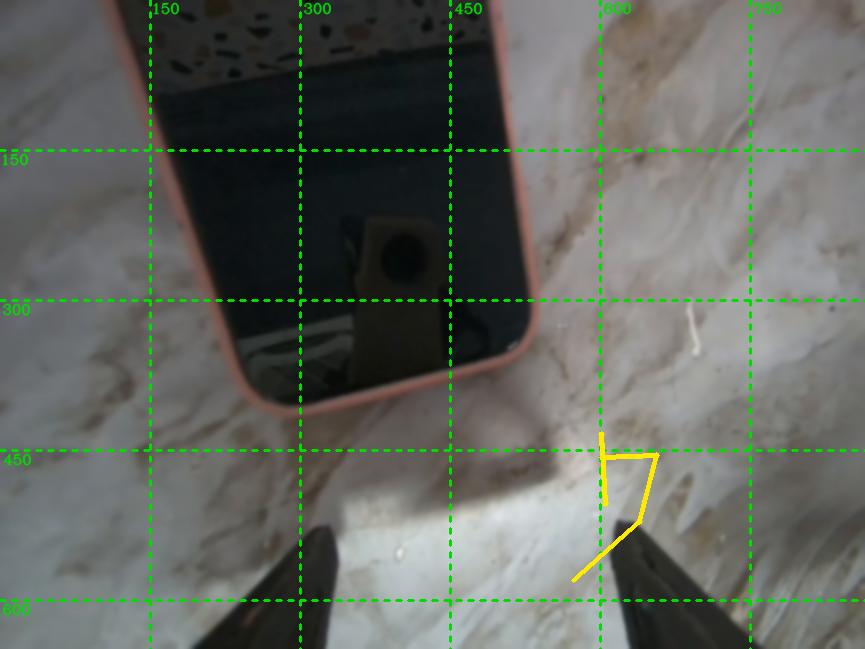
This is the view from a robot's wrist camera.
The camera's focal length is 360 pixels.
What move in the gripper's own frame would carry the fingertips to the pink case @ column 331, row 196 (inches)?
left by 1.2 inches, up by 3.1 inches, forward by 0.9 inches
